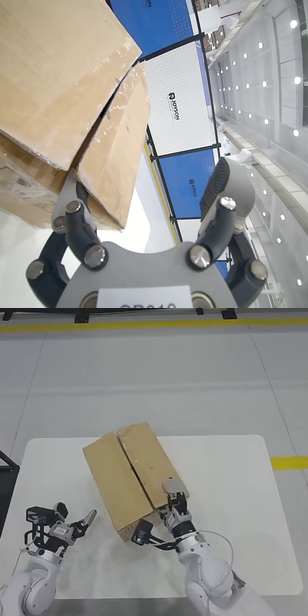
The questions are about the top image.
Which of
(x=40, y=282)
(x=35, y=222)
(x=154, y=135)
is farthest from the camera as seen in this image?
(x=154, y=135)

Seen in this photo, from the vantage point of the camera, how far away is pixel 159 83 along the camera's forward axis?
83.28 inches

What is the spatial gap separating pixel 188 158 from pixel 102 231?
7.289 ft

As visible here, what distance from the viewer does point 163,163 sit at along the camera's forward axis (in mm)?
2630

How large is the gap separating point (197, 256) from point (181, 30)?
2.38 m

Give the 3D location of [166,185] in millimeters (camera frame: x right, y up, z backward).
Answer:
(225, -667, -2792)

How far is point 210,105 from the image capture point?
2061mm

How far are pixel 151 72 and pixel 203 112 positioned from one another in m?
0.97

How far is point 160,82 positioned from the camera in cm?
210.1

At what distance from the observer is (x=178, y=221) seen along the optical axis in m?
3.03

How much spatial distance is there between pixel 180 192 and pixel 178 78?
2001mm

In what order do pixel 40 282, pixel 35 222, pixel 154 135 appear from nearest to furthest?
pixel 40 282
pixel 35 222
pixel 154 135

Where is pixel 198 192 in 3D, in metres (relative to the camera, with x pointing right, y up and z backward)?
(0.818, -0.769, -2.649)

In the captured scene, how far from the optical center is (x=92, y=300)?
4.6 cm

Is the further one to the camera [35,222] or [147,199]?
[147,199]

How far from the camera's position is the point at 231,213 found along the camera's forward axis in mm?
73

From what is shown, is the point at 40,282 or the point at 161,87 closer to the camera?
the point at 40,282

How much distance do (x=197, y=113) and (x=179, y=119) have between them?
288mm

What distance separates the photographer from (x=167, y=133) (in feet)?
7.85

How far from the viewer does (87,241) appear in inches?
2.60

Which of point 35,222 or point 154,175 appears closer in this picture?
point 35,222

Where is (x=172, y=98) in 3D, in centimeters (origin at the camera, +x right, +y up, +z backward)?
(28.2, 81.1, -215.1)

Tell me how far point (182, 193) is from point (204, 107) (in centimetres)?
162.9
